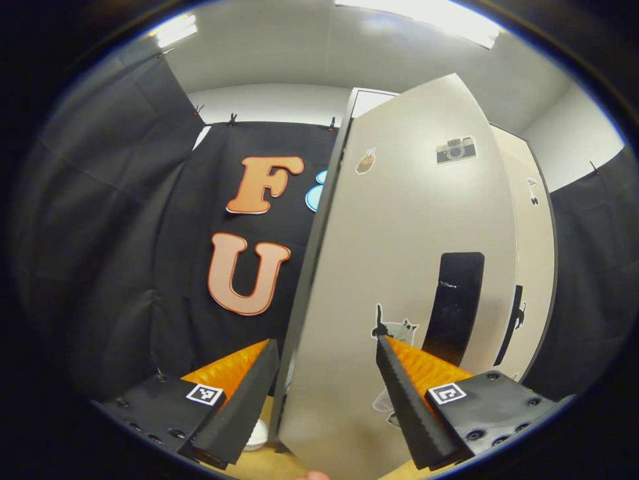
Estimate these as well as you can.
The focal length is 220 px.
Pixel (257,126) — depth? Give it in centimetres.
That's 90.7 centimetres.
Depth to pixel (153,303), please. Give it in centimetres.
The camera is 61.5 centimetres from pixel (153,303).
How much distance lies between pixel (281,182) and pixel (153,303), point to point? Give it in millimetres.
My estimate is 760 millimetres.
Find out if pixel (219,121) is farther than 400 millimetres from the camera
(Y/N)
Y.
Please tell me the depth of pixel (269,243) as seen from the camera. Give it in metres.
Its depth is about 0.724 metres.
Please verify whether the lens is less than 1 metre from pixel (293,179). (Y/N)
Y.
